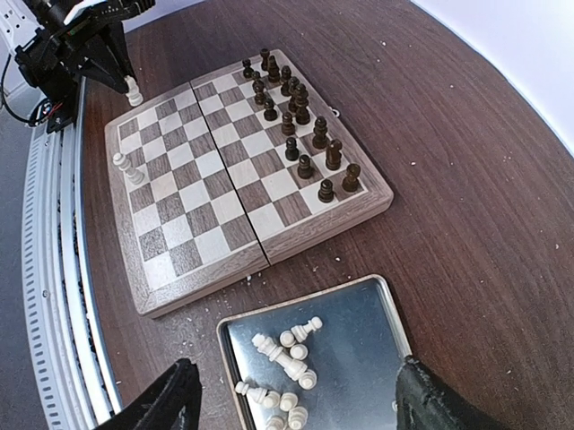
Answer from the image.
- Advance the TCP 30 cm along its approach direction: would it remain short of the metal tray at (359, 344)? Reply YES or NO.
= NO.
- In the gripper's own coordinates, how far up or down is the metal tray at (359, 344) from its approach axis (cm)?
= down: 13.3
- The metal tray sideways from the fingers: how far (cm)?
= right: 6.2
